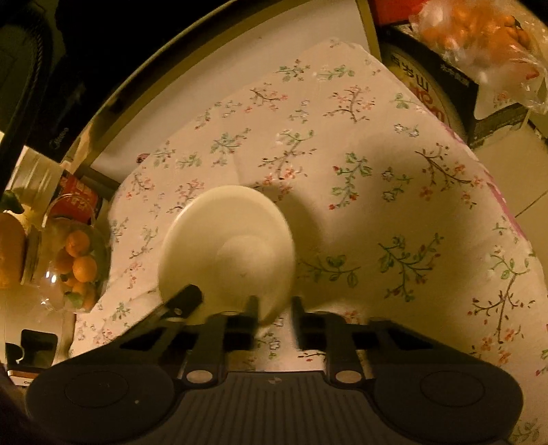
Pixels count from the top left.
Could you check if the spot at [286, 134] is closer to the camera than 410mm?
yes
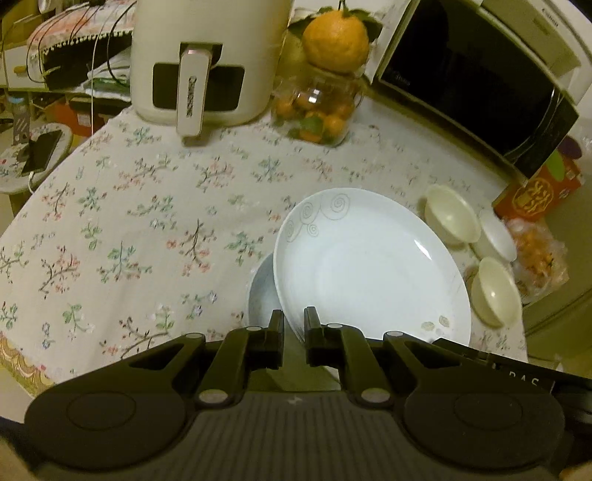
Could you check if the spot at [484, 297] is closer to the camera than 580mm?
yes
